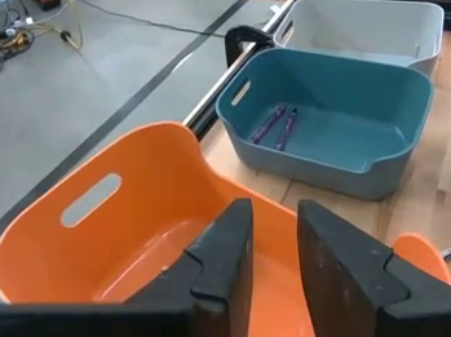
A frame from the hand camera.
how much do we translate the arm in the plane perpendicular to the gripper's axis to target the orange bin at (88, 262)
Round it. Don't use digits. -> left fourteen centimetres, then down seventeen centimetres
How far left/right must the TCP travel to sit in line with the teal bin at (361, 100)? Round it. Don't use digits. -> right thirteen centimetres
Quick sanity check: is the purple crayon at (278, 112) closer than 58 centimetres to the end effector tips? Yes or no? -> yes
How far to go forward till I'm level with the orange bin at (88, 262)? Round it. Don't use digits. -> twenty-one centimetres
